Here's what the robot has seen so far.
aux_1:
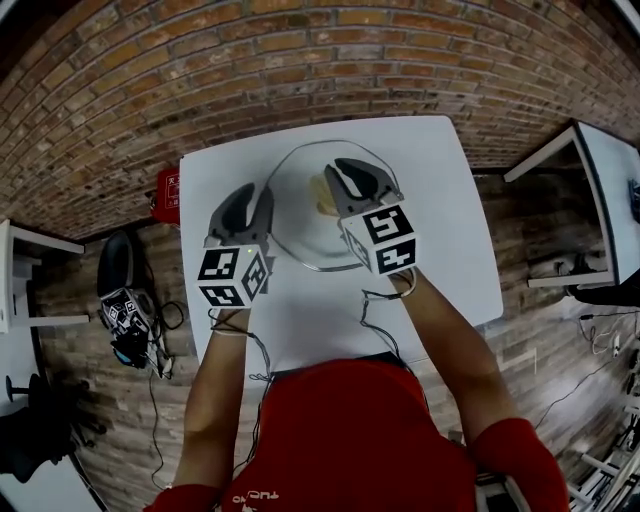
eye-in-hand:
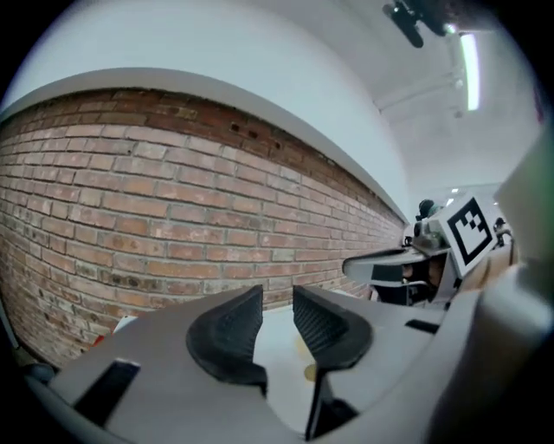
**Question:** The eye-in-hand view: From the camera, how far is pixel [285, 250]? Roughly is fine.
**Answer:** 0.54m

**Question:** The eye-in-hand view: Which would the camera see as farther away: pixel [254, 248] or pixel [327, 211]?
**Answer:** pixel [327, 211]

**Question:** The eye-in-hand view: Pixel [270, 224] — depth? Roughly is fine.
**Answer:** 0.51m

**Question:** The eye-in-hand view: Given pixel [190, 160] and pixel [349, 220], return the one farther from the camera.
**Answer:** pixel [349, 220]

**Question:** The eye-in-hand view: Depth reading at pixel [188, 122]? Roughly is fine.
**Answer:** 0.35m

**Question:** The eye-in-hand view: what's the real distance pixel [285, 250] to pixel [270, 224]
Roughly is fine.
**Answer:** 0.13m

